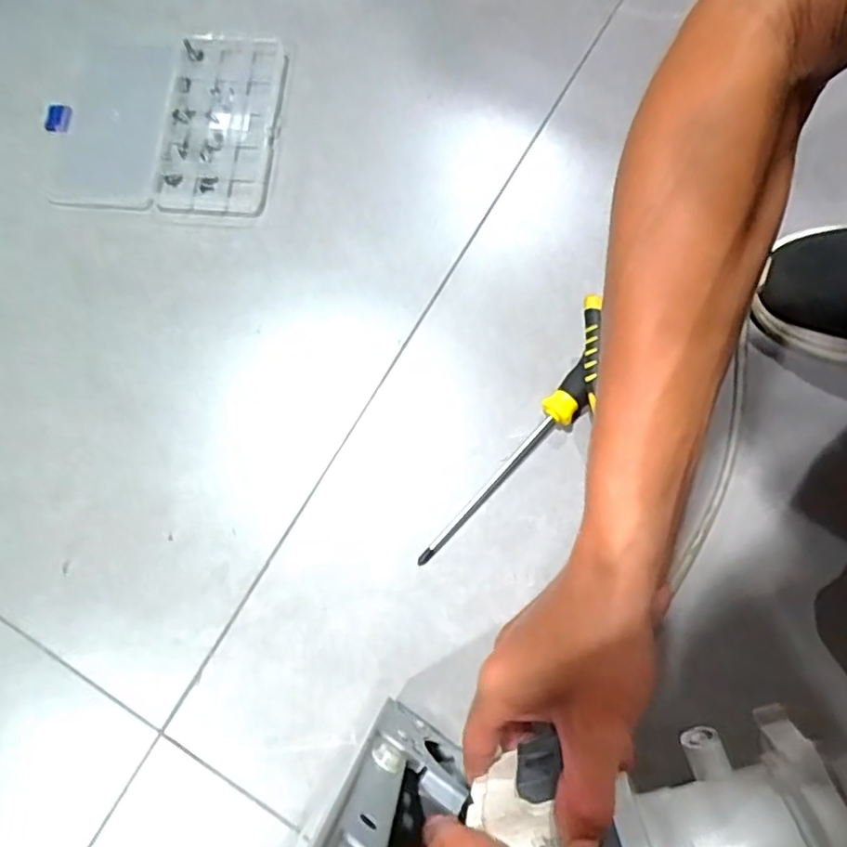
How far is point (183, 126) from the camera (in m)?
0.551
